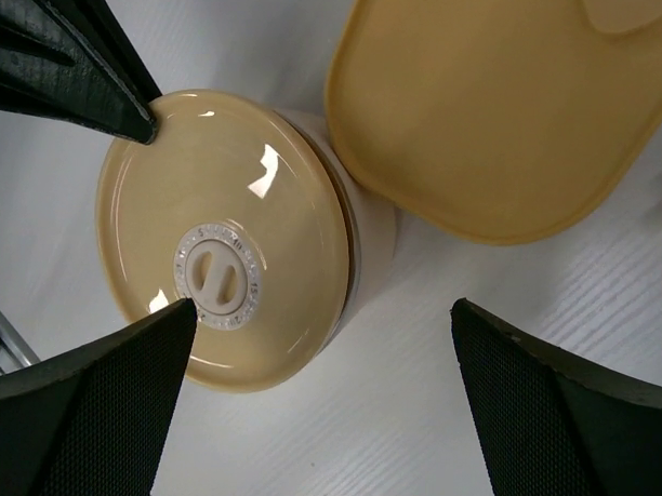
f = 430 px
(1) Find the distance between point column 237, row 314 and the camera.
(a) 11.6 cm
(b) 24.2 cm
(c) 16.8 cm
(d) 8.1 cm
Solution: c
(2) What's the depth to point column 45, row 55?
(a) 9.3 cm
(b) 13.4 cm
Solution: b
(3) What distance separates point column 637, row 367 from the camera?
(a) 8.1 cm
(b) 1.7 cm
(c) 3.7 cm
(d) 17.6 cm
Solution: d
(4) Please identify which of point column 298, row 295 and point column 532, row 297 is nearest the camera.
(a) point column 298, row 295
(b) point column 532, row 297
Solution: a
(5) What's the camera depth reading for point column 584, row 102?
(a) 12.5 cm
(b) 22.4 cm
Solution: a
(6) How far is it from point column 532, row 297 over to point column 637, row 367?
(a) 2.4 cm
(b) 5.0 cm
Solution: b
